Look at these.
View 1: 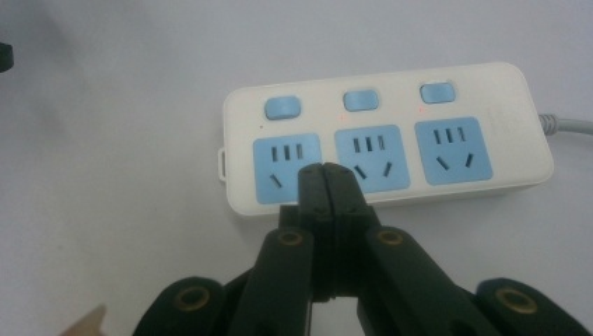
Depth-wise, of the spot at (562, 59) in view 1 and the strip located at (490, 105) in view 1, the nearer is the strip located at (490, 105) in view 1.
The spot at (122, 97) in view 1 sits 19.9 cm from the camera.
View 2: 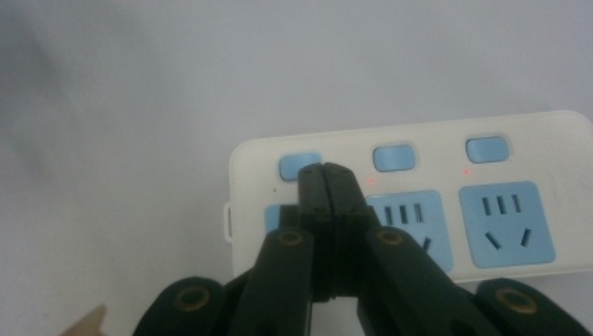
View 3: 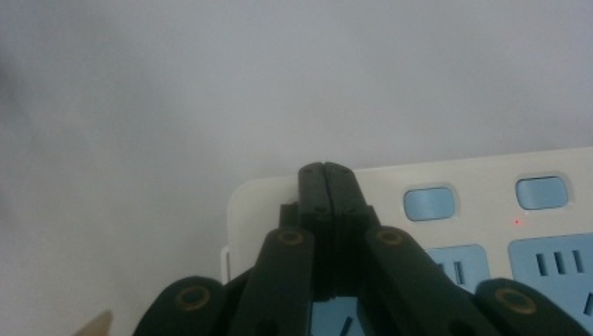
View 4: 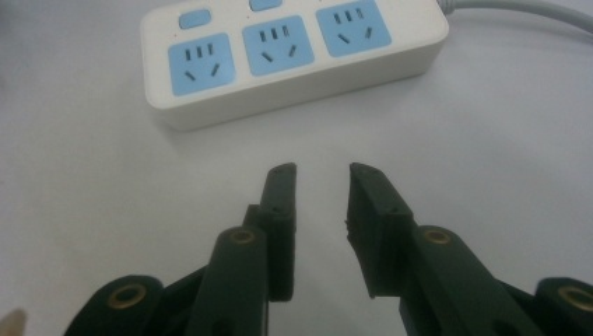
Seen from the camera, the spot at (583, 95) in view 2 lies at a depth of 17.2 cm.
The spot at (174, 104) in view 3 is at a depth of 14.9 cm.
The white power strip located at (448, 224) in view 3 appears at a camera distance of 11.0 cm.
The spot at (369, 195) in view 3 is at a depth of 11.3 cm.
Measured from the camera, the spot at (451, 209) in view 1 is 17.8 cm away.
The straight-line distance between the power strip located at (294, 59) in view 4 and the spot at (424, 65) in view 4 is 7.8 cm.
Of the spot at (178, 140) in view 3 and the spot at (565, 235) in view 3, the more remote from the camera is the spot at (178, 140) in view 3.
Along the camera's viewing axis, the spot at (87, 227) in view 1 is 17.8 cm out.
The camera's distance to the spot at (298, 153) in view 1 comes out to 15.6 cm.
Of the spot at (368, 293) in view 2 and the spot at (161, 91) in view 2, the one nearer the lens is the spot at (368, 293) in view 2.
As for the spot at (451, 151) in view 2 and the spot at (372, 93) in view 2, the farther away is the spot at (372, 93) in view 2.
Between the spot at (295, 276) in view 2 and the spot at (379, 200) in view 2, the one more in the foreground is the spot at (295, 276) in view 2.
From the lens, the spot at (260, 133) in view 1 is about 16.0 cm away.
